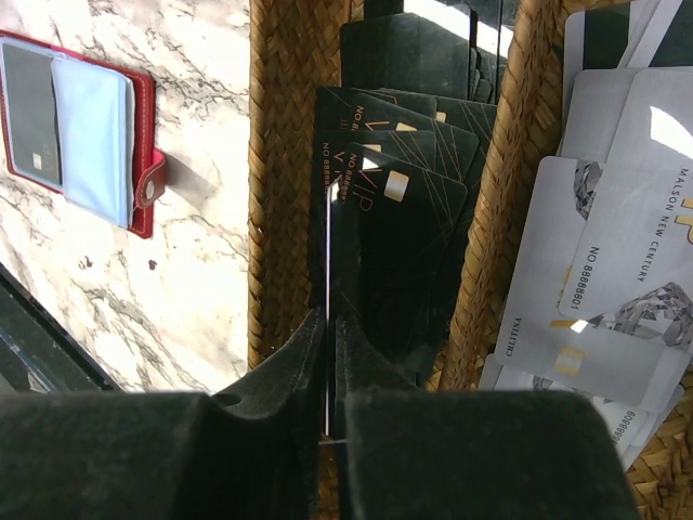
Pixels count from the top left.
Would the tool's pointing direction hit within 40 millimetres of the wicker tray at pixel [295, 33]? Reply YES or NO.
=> NO.
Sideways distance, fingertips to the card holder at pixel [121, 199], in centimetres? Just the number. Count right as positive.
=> -13.9
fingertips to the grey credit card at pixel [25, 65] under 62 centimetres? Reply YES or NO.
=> YES.
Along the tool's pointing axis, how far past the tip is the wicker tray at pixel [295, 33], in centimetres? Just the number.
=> 8.4
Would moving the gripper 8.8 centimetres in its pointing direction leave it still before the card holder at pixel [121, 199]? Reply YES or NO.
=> YES.
